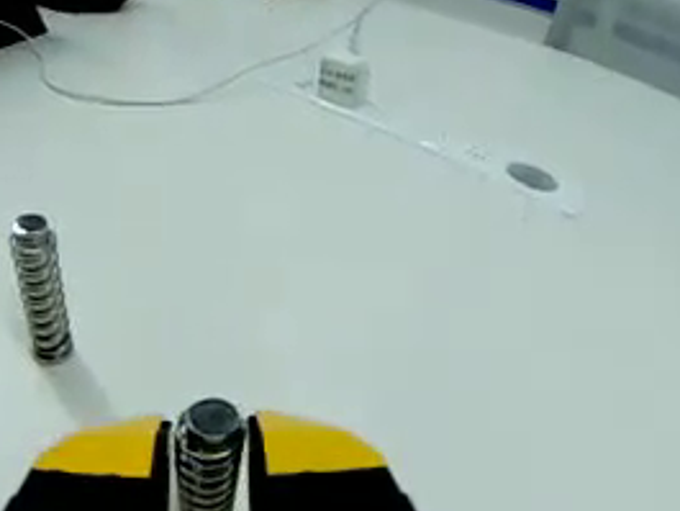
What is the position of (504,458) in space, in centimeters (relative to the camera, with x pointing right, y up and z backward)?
(6.2, -7.4, -18.1)

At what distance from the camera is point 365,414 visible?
190mm

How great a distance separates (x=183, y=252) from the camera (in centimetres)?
24.5

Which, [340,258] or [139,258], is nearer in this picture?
[139,258]

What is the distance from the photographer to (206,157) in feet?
1.068

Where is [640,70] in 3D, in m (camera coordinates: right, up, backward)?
(0.556, 0.290, -0.821)

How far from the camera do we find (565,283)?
27.7 cm

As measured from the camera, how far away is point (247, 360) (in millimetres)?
200

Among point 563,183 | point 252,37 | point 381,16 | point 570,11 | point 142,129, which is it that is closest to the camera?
point 142,129

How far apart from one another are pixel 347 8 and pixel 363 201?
0.636 metres

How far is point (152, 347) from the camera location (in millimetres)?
194

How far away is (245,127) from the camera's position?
1.219ft

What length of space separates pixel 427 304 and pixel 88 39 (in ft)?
1.569

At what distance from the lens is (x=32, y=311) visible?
0.533 feet

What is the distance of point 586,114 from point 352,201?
0.382m

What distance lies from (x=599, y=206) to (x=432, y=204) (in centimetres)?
14.0

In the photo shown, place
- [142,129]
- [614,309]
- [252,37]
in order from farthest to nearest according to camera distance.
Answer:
[252,37] > [142,129] > [614,309]

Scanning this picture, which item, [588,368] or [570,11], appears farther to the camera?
[570,11]

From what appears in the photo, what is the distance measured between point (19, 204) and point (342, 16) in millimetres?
639

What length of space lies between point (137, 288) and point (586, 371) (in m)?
0.202

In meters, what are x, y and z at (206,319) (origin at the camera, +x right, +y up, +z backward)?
(-0.053, -0.027, -0.213)

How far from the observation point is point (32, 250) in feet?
0.482

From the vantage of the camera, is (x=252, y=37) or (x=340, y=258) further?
(x=252, y=37)
